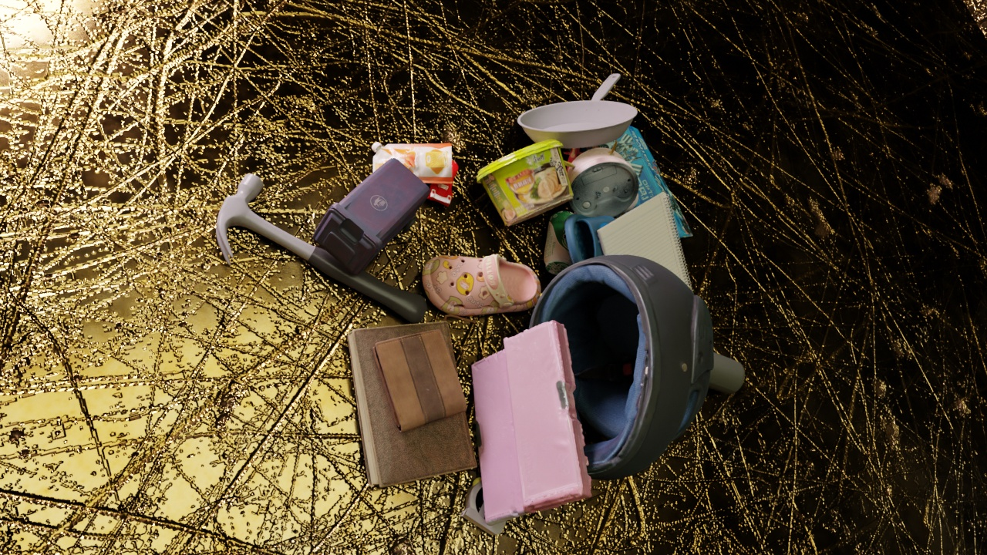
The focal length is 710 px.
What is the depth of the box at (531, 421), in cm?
92.1
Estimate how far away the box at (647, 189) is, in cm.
128.0
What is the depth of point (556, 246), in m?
1.13
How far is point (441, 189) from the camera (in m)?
1.10
